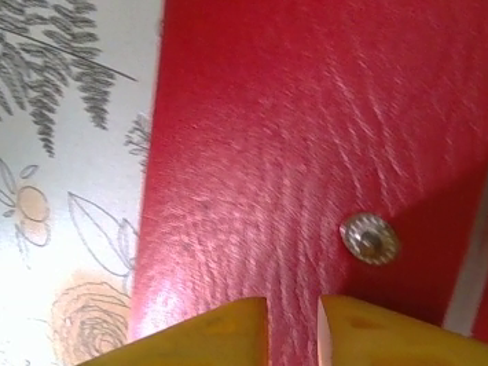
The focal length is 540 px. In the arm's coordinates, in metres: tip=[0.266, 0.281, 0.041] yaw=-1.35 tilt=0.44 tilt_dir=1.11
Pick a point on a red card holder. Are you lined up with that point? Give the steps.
Red card holder: at (338, 91)
Where the gripper would land: (310, 297)
Error right in the image ≈ 0.006 m
Error up in the image ≈ 0.040 m
Image right, in the arm's axes = (cos(yaw), sin(yaw)) = (cos(-1.35), sin(-1.35)) = (0.219, -0.976)
Image up, in the arm's axes = (-sin(yaw), cos(yaw)) = (0.976, 0.219)
Move = error right * image right + error up * image up = 0.006 * (0.219, -0.976) + 0.040 * (0.976, 0.219) = (0.040, 0.003) m
Goal = tip + move = (0.266, 0.281) + (0.040, 0.003) = (0.306, 0.284) m
Length of the move = sqrt(0.040^2 + 0.003^2) = 0.040 m
Lined up (within 0.02 m)? 0.040 >= 0.02, so no
